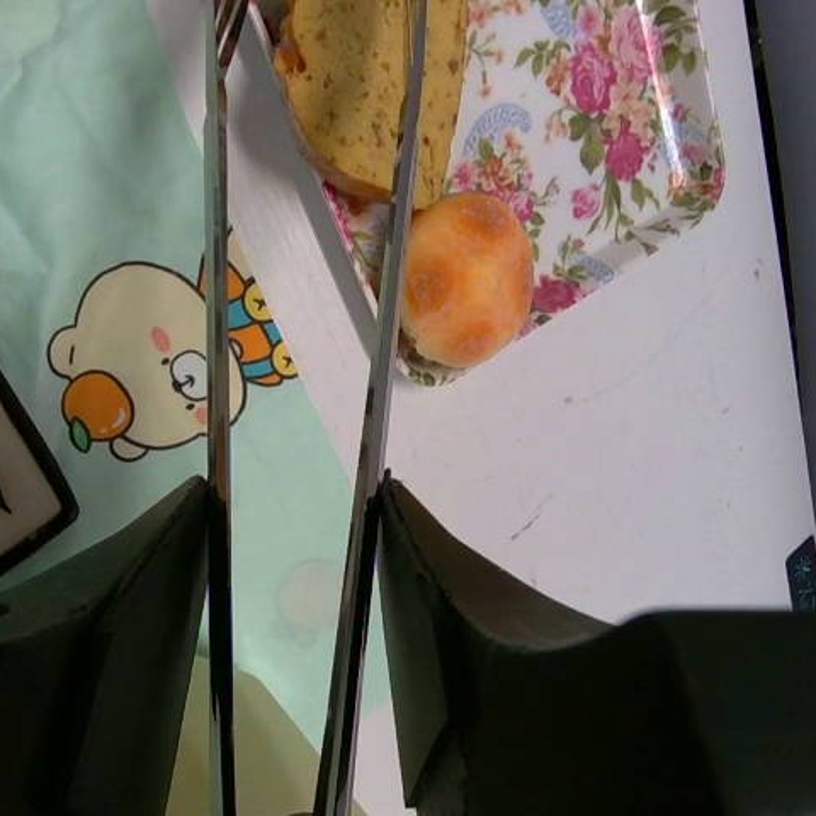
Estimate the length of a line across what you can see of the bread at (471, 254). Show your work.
Actual size ≈ 6.9 cm
Edges: (460, 369), (477, 192)
Size in the image = sqrt((477 - 460)^2 + (369 - 192)^2) = 178 px
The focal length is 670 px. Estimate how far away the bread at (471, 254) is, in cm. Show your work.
Depth = focal length * actual size / size in the image = 670 * 6.9 / 178 = 26.0 cm
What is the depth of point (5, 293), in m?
0.22
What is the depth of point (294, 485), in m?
0.28
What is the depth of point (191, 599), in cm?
12.3
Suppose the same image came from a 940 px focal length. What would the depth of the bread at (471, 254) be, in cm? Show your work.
Depth = focal length * actual size / size in the image = 940 * 6.9 / 178 = 36.4 cm
